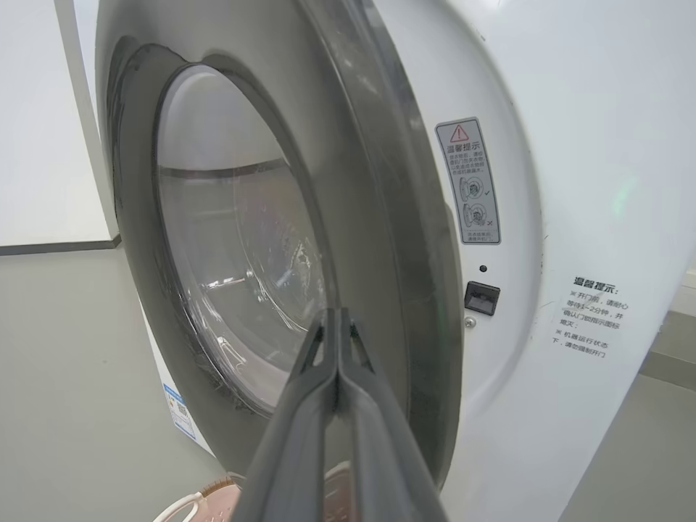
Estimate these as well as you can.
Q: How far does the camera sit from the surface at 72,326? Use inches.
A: 42.7 in
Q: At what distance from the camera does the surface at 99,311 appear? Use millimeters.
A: 1184 mm
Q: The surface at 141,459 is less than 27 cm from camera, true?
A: no
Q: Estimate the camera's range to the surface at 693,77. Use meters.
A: 0.167 m
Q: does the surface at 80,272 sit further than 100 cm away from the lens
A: yes
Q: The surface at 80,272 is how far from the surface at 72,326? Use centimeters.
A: 38.2 cm
